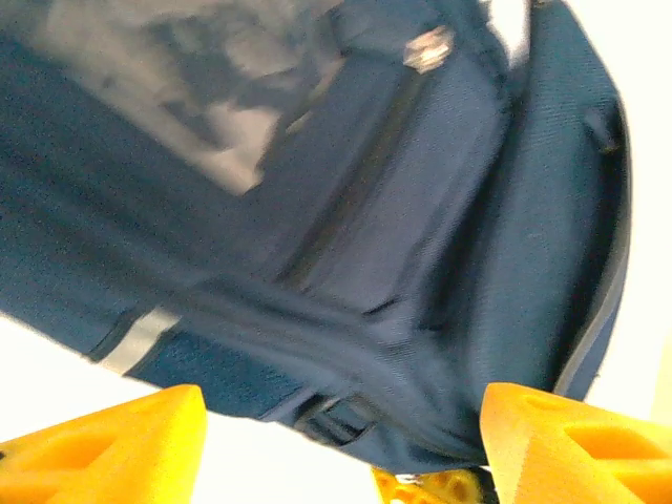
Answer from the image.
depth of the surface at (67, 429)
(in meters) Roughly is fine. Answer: About 0.07 meters
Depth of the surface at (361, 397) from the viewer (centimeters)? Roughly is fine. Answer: About 18 centimeters
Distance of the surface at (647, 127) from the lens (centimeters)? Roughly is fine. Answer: About 53 centimeters
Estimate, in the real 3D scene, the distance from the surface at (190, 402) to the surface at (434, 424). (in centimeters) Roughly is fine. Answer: About 14 centimeters
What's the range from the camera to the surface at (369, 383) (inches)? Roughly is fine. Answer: About 7 inches
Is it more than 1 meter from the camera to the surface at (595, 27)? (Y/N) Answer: N
